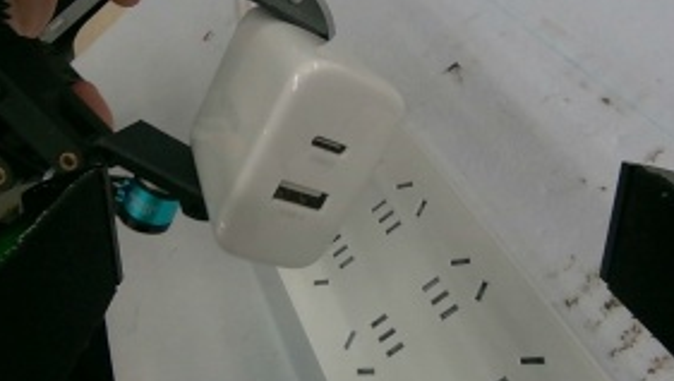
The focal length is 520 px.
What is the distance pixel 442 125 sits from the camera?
0.268 m

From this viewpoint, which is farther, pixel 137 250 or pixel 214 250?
pixel 137 250

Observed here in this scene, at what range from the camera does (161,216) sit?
143 mm

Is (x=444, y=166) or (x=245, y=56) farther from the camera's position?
(x=444, y=166)

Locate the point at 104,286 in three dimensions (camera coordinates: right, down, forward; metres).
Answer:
(-0.041, 0.017, 0.091)

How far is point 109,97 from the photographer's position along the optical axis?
42.7 centimetres

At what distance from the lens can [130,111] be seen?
0.403 m

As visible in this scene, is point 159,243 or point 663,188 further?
point 159,243

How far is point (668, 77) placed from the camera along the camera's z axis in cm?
22.6

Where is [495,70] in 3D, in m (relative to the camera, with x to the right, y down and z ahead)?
(0.080, -0.061, 0.266)

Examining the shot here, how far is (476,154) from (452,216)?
51 mm

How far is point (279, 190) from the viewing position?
0.108m

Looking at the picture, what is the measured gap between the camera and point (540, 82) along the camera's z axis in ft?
0.826

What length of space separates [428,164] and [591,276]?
76 millimetres

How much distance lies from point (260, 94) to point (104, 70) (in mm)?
402

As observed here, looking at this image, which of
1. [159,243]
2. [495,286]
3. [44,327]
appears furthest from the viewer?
[159,243]

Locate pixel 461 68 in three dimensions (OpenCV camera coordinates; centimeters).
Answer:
(6.5, -6.5, 27.6)

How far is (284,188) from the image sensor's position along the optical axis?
0.354 feet

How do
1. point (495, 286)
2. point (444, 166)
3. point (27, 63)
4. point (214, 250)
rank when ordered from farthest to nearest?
point (214, 250) → point (444, 166) → point (495, 286) → point (27, 63)

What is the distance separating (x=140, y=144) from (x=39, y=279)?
3.01 inches

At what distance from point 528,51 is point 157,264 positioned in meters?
0.245

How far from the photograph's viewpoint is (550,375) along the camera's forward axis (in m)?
0.178

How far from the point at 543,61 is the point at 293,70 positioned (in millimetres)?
196
